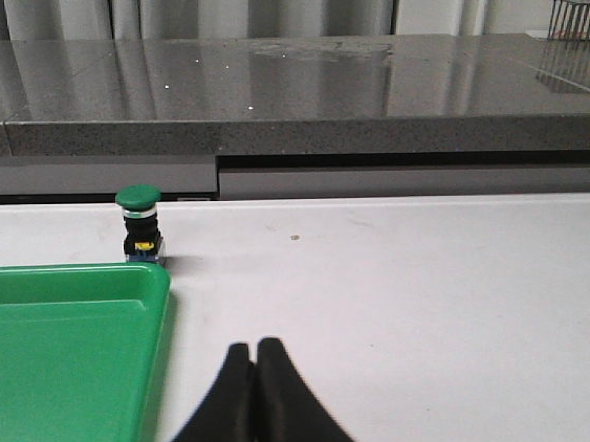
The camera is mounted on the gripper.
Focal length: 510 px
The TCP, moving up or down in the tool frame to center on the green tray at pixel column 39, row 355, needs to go 0.137 metres down.
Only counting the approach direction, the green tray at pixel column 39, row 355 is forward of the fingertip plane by 0.220 metres.
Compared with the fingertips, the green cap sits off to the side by 0.101 metres to the left.
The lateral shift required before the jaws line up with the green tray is 0.156 metres to the left.
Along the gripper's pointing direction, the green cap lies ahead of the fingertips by 0.316 metres.
